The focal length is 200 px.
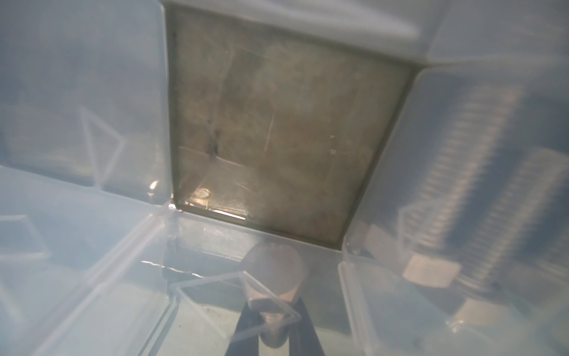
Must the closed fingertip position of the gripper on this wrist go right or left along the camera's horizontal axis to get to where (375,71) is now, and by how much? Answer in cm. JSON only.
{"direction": "right", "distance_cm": 2.9}

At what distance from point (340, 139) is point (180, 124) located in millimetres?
54

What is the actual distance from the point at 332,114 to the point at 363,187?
2.7 cm

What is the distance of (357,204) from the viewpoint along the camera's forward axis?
0.075m

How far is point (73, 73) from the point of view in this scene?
63 millimetres

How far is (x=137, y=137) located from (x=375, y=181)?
85mm

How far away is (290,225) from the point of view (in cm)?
8.2

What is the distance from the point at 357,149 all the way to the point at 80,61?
90 millimetres

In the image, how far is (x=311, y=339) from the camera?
62mm

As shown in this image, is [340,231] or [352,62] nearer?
[352,62]

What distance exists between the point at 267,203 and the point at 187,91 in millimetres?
45

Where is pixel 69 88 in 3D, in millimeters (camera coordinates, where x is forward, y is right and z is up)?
(65, -67, 32)

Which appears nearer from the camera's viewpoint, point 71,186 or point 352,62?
point 352,62

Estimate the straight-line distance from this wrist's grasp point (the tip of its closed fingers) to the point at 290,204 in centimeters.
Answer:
4.9

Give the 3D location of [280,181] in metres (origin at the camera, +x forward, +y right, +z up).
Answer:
(0.074, 0.002, 0.003)

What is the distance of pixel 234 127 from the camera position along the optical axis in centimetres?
6.7

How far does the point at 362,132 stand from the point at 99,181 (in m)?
0.100

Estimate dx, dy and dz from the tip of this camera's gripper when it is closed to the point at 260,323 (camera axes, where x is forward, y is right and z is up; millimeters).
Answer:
(-30, -4, 10)

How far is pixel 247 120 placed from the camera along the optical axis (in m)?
0.065

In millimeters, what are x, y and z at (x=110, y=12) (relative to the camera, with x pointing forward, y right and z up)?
(55, -45, 46)

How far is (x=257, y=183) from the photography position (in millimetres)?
75

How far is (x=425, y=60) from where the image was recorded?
0.174ft

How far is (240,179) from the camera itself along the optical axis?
0.247 ft

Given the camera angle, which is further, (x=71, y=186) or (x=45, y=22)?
(x=71, y=186)
